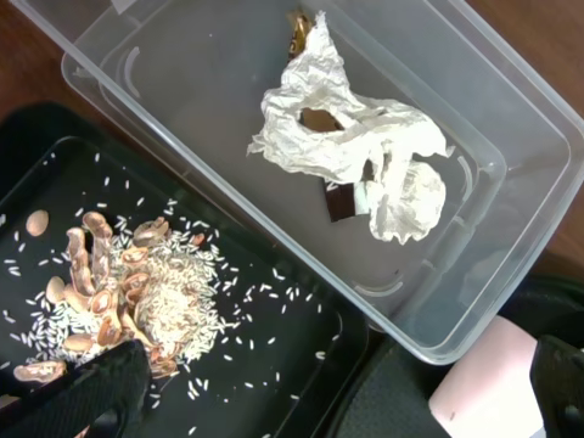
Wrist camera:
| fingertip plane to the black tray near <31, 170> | 188 mm |
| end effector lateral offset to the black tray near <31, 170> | left by 217 mm |
